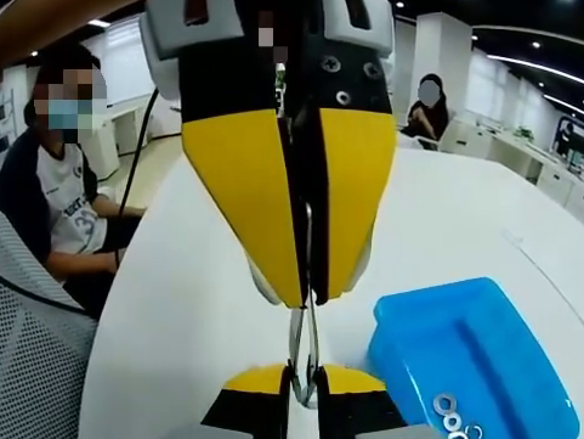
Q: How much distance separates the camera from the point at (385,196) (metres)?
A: 0.407 m.
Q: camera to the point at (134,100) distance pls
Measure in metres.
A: 3.372 m.
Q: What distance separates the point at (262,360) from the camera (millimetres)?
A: Maybe 166 mm.
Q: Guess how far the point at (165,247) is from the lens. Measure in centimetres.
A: Estimated at 27.8 cm.
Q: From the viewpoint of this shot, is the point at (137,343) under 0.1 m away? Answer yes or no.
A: No
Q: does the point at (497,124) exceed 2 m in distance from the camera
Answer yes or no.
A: Yes
